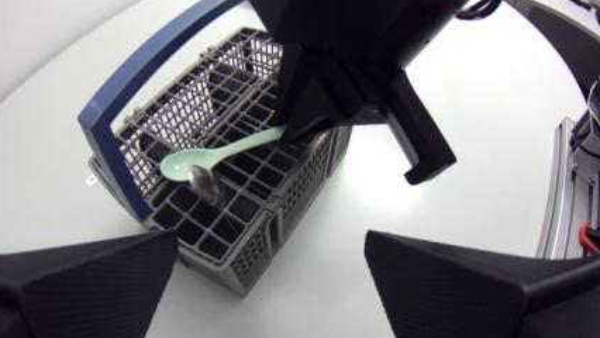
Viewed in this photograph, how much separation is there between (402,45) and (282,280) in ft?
0.768

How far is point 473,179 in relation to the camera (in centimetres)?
36.1

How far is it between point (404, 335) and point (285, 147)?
6.58 inches

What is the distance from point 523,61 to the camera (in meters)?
0.520

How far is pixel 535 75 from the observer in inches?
19.64

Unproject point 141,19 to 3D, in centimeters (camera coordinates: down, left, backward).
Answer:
(-31.5, 32.7, -55.6)

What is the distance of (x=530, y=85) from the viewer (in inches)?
18.81

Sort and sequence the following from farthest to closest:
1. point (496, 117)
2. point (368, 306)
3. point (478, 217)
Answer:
point (496, 117), point (478, 217), point (368, 306)

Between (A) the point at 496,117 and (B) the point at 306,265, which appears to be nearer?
(B) the point at 306,265

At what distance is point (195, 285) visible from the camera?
285 mm

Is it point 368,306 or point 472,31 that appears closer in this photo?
point 368,306

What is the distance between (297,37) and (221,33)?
1.508 ft

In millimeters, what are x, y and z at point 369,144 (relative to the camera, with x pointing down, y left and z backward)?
(-30, -86, -385)

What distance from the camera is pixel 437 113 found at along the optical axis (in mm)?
419

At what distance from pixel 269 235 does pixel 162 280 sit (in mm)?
147

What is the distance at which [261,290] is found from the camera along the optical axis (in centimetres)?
28.7

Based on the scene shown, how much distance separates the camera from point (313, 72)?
0.604 ft

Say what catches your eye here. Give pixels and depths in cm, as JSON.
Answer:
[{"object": "basket", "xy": [257, 231], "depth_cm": 20.2}, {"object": "metal spoon", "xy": [203, 183], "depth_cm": 18.0}, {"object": "green spoon", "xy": [221, 151], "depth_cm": 21.3}]
